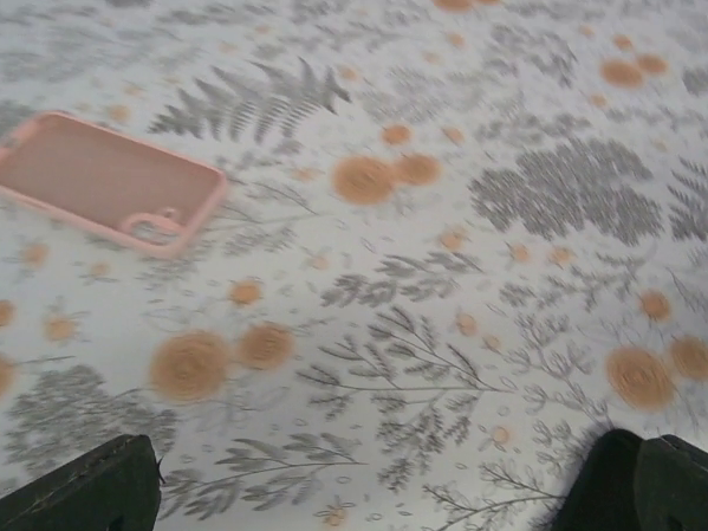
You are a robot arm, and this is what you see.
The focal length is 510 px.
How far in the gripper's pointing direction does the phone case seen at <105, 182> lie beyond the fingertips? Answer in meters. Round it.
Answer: The forward offset of the phone case seen at <105, 182> from the gripper's fingertips along the tool axis is 0.26 meters.
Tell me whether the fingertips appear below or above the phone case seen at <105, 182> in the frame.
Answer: The fingertips appear below the phone case seen at <105, 182> in the frame.
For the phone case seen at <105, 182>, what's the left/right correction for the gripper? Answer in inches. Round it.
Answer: Measured sideways from the fingers, the position of the phone case seen at <105, 182> is 8 inches left.
